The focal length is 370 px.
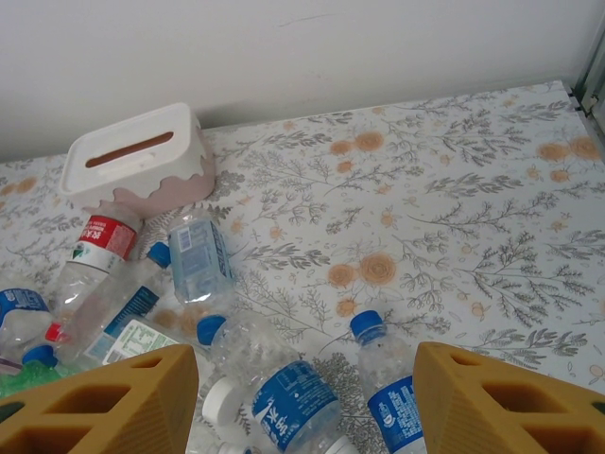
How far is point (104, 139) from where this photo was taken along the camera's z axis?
1.751ft

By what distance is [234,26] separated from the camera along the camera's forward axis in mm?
525

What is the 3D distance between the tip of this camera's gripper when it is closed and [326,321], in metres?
0.305

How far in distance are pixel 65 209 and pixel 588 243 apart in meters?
0.714

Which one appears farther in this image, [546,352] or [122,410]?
[546,352]

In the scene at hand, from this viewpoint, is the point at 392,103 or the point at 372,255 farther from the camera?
the point at 392,103

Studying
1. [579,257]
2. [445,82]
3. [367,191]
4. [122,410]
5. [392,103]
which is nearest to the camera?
[122,410]

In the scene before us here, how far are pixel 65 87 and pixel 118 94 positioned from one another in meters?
0.090

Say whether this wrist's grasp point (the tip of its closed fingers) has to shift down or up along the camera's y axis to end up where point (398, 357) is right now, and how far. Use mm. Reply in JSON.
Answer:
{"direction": "down", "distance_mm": 76}

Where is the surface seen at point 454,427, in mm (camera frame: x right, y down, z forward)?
(29, 39, 71)

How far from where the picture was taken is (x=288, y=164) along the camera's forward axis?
1.761 ft

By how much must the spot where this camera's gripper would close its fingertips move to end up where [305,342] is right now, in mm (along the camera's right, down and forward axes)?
(2, 86, 289)

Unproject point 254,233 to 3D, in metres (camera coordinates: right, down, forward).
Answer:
(-0.063, 0.009, 0.480)

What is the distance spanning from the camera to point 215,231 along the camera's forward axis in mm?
450

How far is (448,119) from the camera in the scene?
0.512m

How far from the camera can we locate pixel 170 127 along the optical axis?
51.1cm

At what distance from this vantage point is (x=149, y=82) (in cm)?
61.0

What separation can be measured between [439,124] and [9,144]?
826 mm

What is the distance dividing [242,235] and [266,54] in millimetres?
282

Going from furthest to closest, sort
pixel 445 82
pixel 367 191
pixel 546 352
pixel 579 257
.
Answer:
1. pixel 445 82
2. pixel 367 191
3. pixel 579 257
4. pixel 546 352

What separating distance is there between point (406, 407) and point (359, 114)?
16.31 inches

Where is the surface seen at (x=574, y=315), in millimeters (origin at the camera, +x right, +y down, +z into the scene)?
(248, 82, 338)

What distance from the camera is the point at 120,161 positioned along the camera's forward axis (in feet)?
1.622

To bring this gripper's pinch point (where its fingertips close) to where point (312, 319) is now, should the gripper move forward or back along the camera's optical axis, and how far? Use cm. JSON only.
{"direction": "forward", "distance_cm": 30.2}

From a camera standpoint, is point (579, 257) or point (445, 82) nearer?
point (579, 257)

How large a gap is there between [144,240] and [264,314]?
0.221 m

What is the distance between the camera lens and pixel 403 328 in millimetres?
368
